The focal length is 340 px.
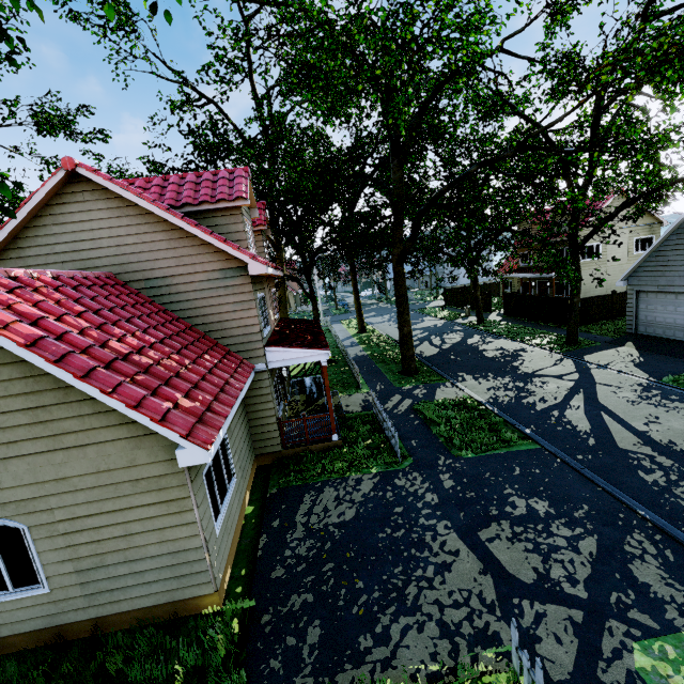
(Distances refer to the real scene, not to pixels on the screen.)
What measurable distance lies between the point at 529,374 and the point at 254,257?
14.1m

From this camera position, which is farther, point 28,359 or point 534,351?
point 534,351

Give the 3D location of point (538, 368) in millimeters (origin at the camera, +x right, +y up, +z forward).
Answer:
(10008, -1336, 17453)

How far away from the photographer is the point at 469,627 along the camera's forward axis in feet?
18.2

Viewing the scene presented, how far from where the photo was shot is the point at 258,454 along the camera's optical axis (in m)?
11.2

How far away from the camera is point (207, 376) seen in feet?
25.3

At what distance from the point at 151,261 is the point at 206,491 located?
6.75 meters

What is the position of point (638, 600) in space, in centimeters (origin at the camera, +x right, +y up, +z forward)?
(493, -429, 568)

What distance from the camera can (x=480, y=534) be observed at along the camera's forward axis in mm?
7402

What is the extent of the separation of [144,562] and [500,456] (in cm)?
921

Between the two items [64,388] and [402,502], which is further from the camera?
[402,502]

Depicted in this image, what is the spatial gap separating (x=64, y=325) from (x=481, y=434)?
11.5m

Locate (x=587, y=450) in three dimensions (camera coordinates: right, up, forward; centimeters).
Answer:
(723, -320, 1008)

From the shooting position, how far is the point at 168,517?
5.95m

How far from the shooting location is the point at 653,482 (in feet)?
27.7

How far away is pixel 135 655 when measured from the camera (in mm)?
5496

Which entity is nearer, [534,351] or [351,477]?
[351,477]

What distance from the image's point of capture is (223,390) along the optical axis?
25.3 ft

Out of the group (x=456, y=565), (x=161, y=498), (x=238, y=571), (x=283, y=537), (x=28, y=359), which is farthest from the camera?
(x=283, y=537)

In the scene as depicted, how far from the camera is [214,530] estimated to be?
6.61m

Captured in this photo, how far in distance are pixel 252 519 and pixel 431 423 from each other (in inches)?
277

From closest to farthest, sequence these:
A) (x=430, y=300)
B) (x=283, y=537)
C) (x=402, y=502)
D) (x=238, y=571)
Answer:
(x=238, y=571) → (x=283, y=537) → (x=402, y=502) → (x=430, y=300)

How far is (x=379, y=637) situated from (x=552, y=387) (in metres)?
12.9
